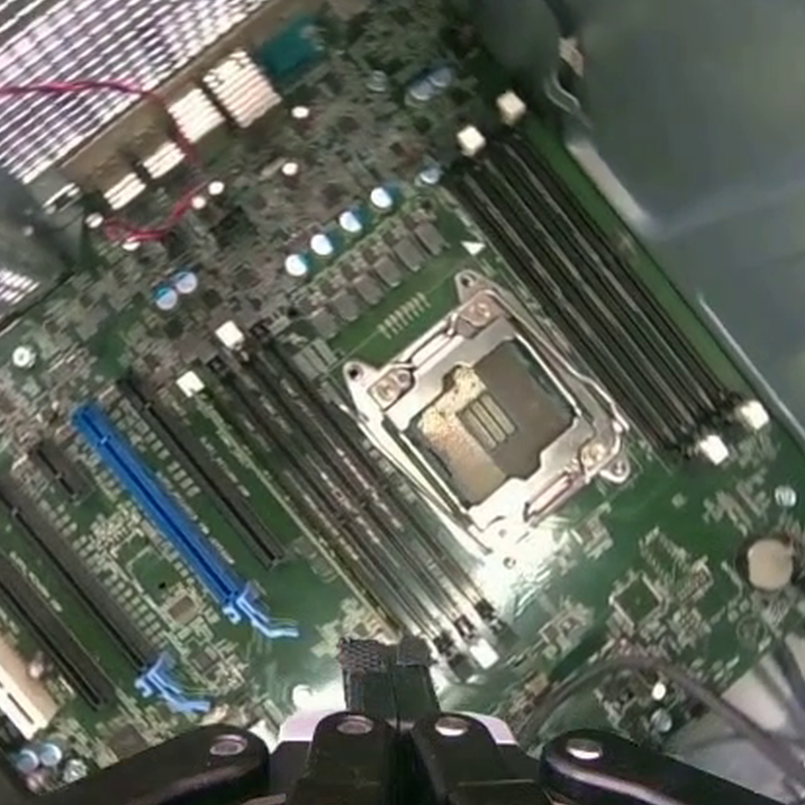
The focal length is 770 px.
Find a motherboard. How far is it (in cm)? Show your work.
Position in the image: (399, 393)
Edge pixels: (20, 770), (634, 241)
Size in the image = sqrt((634 - 20)^2 + (770 - 241)^2) = 810 px
True size: about 30.6 cm
Depth = focal length * true size / size in the image = 770 * 30.6 / 810 = 29.1 cm
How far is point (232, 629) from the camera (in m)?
0.290
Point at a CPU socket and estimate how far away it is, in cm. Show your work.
Position in the image: (481, 411)
Edge pixels: (418, 484), (559, 347)
Size in the image = sqrt((559 - 418)^2 + (484 - 347)^2) = 197 px
True size: about 7.6 cm
Depth = focal length * true size / size in the image = 770 * 7.6 / 197 = 29.7 cm
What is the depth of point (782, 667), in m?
0.319
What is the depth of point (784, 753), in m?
0.244
